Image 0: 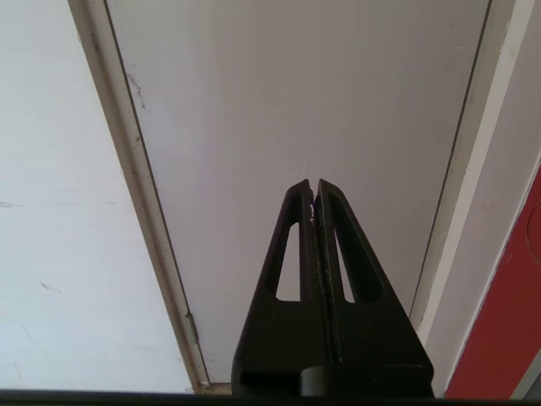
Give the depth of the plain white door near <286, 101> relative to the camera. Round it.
0.56 m
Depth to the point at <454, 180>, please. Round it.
0.63 m
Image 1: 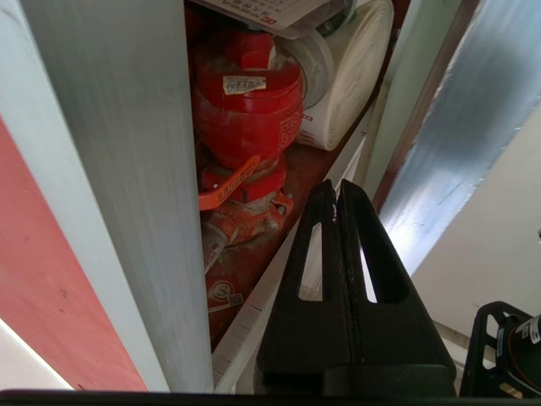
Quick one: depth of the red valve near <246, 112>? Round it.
0.33 m
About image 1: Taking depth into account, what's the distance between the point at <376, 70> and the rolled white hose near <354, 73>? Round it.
0.15 m
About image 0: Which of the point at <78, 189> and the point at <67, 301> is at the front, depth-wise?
the point at <78, 189>
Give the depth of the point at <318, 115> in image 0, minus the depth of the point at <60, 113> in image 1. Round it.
0.48 m
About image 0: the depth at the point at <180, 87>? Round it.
0.55 m
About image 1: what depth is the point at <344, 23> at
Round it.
0.49 m
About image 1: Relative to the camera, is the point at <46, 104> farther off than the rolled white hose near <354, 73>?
no
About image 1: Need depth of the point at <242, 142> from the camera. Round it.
0.34 m
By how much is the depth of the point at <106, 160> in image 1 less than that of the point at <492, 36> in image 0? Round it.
0.39 m
